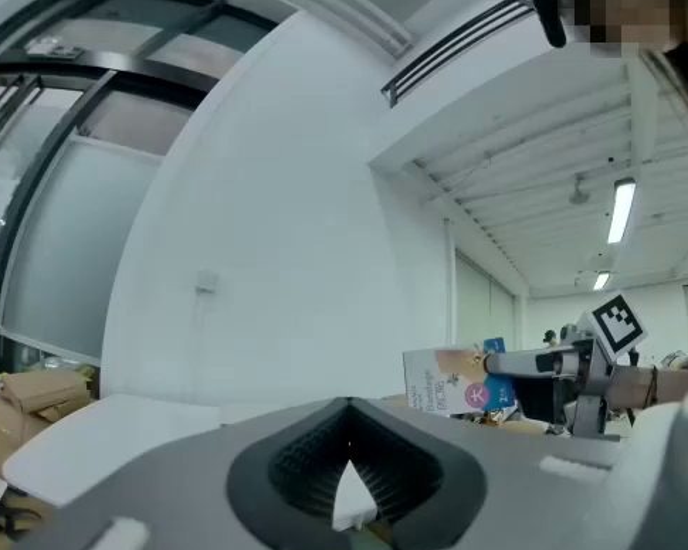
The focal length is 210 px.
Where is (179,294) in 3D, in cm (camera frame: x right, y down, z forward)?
(-68.0, 6.9, 75.8)

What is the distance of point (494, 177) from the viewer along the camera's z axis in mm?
1814

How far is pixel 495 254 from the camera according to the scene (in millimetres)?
2903

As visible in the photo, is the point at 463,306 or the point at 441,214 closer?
the point at 441,214

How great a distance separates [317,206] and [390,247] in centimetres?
62.8

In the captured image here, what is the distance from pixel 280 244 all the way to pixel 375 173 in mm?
1056

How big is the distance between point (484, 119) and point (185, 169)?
176.5 cm

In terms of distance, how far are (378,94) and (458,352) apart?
9.407ft

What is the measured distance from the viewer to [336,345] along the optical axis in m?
1.134

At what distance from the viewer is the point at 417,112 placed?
1277 millimetres

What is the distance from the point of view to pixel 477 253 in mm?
2802

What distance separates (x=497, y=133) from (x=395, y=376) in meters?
2.098

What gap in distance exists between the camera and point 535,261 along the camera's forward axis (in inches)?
121.99

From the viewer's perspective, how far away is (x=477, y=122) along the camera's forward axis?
1.131m

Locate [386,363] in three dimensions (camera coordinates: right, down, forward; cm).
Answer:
(28.0, 58.1, 131.4)

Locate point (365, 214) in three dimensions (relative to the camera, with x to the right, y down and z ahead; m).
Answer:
(0.147, -0.423, 1.471)

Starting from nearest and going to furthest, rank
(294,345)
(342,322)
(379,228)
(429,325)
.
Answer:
(294,345) < (342,322) < (379,228) < (429,325)

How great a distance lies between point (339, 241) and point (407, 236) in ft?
2.361

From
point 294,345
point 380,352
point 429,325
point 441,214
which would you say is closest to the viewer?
point 294,345

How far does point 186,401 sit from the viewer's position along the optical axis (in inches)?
26.35

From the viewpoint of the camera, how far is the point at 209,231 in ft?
2.876

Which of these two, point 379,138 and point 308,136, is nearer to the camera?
point 308,136
